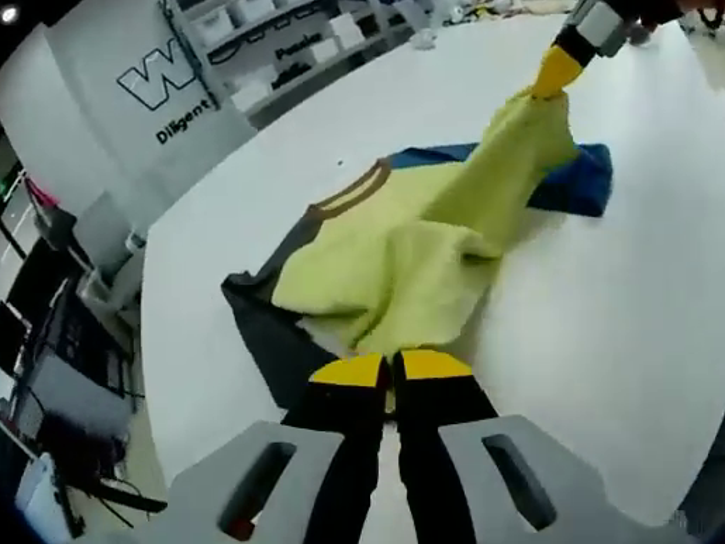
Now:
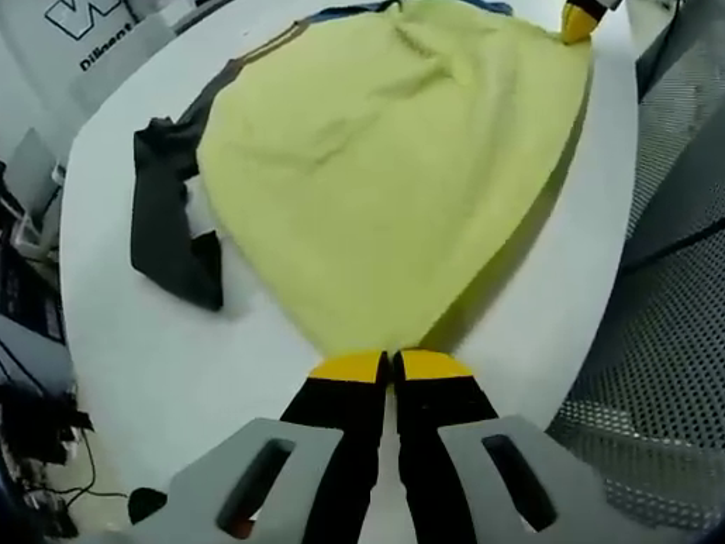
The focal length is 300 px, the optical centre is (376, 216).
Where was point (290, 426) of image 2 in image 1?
on the gripper
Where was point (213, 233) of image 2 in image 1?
hidden
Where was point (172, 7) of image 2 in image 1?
[248, 89]
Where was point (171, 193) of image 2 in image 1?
hidden
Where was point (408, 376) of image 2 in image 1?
on the gripper
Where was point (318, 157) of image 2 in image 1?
hidden
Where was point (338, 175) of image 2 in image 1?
hidden
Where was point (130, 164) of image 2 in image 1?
[223, 318]
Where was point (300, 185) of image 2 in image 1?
hidden
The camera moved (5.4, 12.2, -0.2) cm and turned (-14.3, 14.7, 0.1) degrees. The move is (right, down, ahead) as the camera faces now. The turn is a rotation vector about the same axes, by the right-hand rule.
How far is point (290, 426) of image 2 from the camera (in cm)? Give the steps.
Match in image 1: it moves with the camera, so can't triangulate
Depth by eye ≈ 5.8 cm
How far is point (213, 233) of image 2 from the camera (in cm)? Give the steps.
Match in image 1: hidden, so can't triangulate
Depth by eye ≈ 18.9 cm
